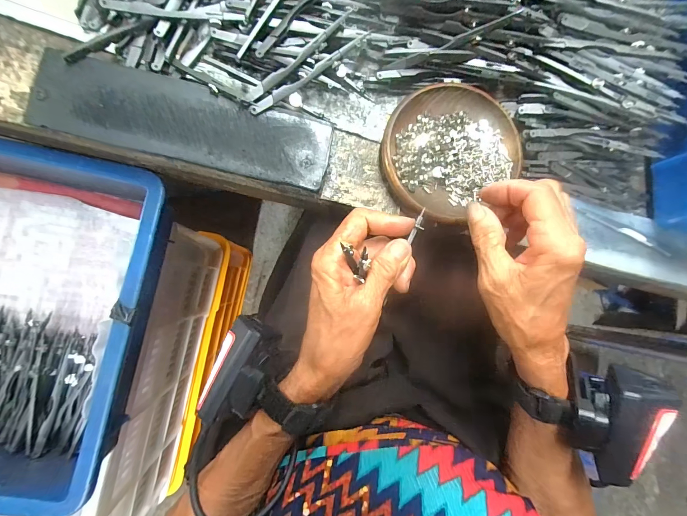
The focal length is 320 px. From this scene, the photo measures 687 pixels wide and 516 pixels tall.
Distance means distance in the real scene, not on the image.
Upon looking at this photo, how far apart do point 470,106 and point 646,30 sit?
0.135 meters

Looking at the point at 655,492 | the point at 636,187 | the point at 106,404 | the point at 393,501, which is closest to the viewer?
the point at 393,501

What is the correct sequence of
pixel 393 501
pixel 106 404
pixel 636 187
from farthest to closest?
pixel 636 187, pixel 106 404, pixel 393 501

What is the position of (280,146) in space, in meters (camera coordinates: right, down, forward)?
(-0.049, -0.087, 0.246)

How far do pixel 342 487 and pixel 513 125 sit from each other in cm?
31.7

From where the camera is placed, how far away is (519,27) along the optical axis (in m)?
0.248

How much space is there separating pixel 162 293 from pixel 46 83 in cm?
23.3

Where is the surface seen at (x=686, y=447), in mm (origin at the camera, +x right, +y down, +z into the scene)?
(1071, 593, 986)

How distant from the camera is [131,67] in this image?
23.9 centimetres

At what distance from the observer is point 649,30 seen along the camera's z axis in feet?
0.788

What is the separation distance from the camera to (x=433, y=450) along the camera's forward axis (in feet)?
0.849

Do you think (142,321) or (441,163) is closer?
(441,163)

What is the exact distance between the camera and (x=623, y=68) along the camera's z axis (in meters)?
0.249

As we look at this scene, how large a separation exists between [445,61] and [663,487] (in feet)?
4.761

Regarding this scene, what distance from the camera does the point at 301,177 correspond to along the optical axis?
0.803 feet

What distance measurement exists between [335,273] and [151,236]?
0.184 m

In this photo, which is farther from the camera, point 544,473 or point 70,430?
point 70,430

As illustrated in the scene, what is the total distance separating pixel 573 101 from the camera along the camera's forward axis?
25.3cm

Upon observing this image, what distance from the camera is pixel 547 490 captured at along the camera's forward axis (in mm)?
239

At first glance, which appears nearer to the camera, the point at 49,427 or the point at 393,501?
the point at 393,501

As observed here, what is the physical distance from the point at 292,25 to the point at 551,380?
311 mm

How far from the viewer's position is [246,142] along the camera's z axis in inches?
9.53

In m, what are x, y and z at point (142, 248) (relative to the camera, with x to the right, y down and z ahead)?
(-0.174, -0.008, 0.272)
